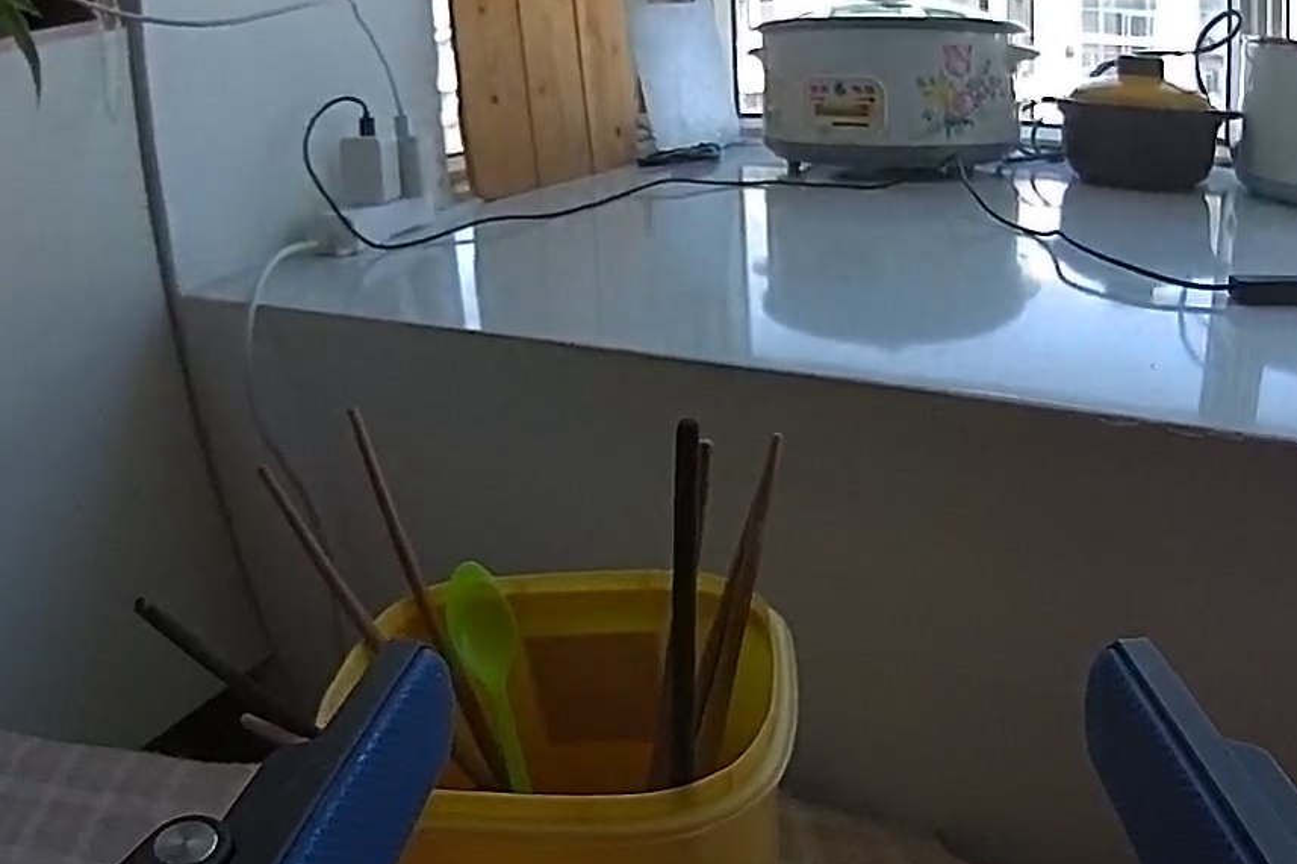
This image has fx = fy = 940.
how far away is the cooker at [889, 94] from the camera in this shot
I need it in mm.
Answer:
about 788 millimetres
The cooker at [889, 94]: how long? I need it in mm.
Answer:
about 236 millimetres
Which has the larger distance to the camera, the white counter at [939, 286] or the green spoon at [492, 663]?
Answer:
the white counter
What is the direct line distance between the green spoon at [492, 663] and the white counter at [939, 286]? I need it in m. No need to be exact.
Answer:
about 0.30 metres
